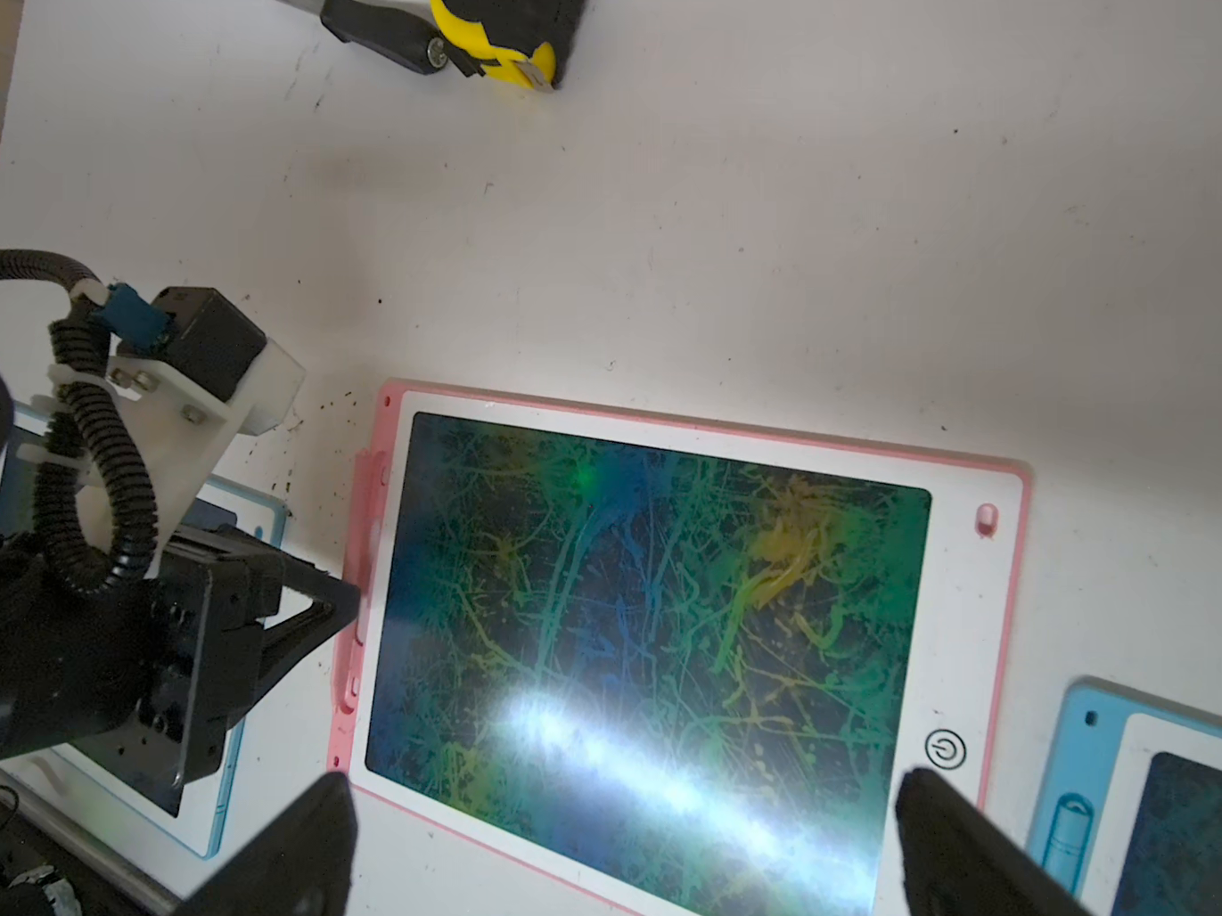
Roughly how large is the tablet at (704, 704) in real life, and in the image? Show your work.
Real span ≈ 28.0 cm
Endpoints: (345, 657), (990, 743)
Span in the image = √((990 - 345)² + (743 - 657)²) = 651 px
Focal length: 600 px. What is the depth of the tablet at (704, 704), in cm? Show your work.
Depth = focal length × real span / span in the image = 600 × 28.0 / 651 = 25.8 cm
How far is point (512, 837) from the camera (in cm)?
26.4
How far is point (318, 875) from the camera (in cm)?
8.7
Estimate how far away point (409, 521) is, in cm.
29.2
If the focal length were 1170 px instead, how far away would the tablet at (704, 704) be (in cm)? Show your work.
Depth = focal length × real span / span in the image = 1170 × 28.0 / 651 = 50.3 cm
